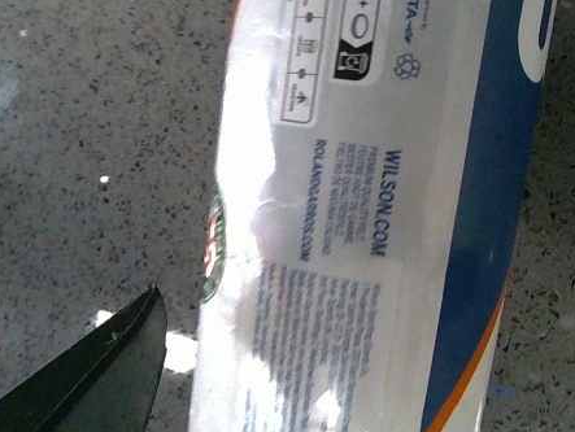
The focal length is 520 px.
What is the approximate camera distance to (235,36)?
107 mm

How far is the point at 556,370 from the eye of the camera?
0.478 ft

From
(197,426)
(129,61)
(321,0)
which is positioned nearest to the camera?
(321,0)

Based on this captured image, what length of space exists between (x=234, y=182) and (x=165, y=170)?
3.84 inches

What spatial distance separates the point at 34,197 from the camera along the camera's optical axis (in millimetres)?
231

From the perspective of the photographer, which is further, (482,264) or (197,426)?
(197,426)

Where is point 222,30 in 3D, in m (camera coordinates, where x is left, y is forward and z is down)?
(0.023, 0.183, -0.066)

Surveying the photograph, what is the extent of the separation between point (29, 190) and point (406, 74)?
0.194 metres

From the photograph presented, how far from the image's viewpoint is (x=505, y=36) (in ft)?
0.300

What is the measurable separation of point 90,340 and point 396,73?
0.068 meters

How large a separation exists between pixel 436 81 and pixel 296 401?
67 millimetres

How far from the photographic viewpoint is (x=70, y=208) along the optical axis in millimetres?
222

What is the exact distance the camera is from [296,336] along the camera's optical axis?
4.01 inches

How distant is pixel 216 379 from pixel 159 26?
0.448 feet

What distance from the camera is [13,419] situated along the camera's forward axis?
2.72 inches

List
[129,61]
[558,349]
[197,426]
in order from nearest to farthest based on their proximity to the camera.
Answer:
[197,426], [558,349], [129,61]

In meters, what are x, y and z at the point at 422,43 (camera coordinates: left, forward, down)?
(-0.024, 0.089, -0.031)

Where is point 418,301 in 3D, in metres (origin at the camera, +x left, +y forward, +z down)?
(-0.025, 0.098, 0.016)

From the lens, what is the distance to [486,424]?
0.157 m

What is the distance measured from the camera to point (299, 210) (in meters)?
0.098

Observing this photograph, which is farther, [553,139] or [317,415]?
[553,139]

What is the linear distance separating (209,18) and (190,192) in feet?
0.208
